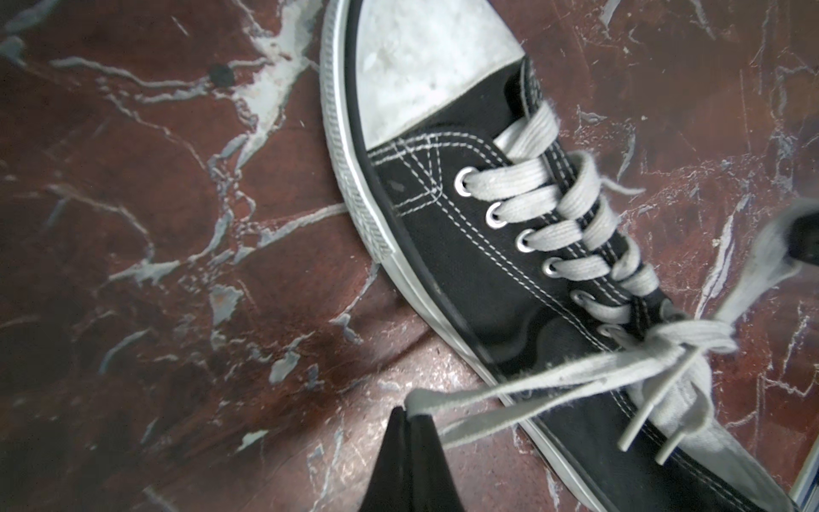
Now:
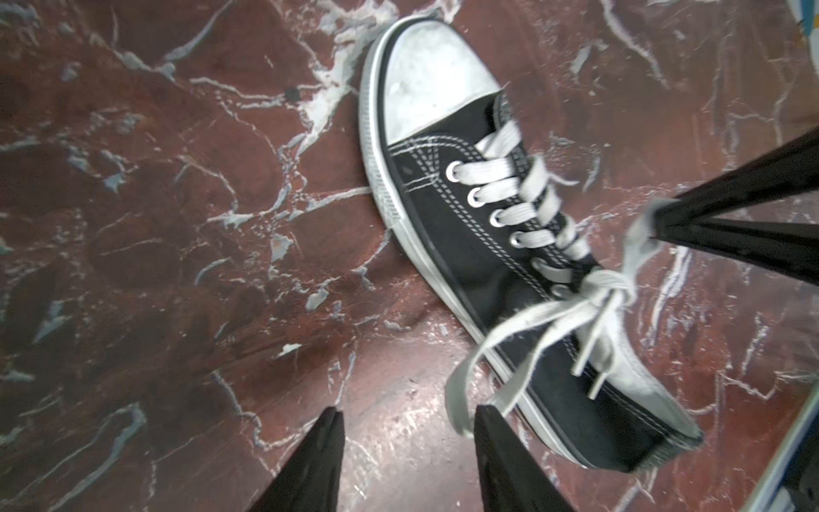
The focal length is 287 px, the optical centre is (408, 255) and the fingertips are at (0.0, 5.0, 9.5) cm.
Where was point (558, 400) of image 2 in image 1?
[604, 467]
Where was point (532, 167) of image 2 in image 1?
[579, 171]
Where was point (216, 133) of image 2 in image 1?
[107, 144]
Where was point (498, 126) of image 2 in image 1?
[528, 111]
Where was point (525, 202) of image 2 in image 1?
[567, 220]
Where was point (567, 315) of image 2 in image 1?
[625, 373]
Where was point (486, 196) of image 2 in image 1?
[510, 213]
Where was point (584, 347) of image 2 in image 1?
[646, 406]
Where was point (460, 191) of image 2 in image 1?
[474, 209]
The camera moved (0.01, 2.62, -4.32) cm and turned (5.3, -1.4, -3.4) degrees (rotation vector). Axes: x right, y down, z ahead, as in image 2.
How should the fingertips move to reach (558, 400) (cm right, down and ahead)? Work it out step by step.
Match in image 1: (604, 467)
Lens distortion: small
With the camera's turn undone = (604, 467) rotated by (-5.3, 1.4, 3.4) degrees = (616, 529)
Disparity in y = 529 − 400 = 129 px
Pixels from centre = 529 − 255 = 274 px
Depth = (focal length × move down − pixels from centre × move ahead) ÷ disparity = (287 × 2.62 − 274 × (-4.32)) ÷ 129 = (751.94 − (-1183.68)) ÷ 129 = 1935.62 ÷ 129 = 15.0 cm
Right of the camera ≈ 7.9 cm
Down from the camera ≈ 7.1 cm
Offset = (right, down, depth) − fingertips = (7.9, 7.1, 15.0) − (0.0, 5.0, 9.5) = (7.9, 2.1, 5.5) cm
Between the fingers? no
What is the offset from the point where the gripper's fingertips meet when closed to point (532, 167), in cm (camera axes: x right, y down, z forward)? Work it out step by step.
Match in image 1: (579, 171)
Lens distortion: small
With the camera's turn undone = (579, 171) rotated by (-5.3, 1.4, 3.4) degrees = (589, 208)
Disparity in x = 589 − 532 = 57 px
Pixels from centre = 589 − 408 = 181 px
Depth = (focal length × move right − pixels from centre × move ahead) ÷ disparity = (287 × 0.01 − 181 × (-4.32)) ÷ 57 = (2.87 − (-781.92)) ÷ 57 = 784.79 ÷ 57 = 13.8 cm
Right of the camera ≈ 6.0 cm
Down from the camera ≈ -4.0 cm
Offset = (right, down, depth) − fingertips = (6.0, -4.0, 13.8) − (0.0, 5.0, 9.5) = (6.0, -9.0, 4.3) cm
Between the fingers? no
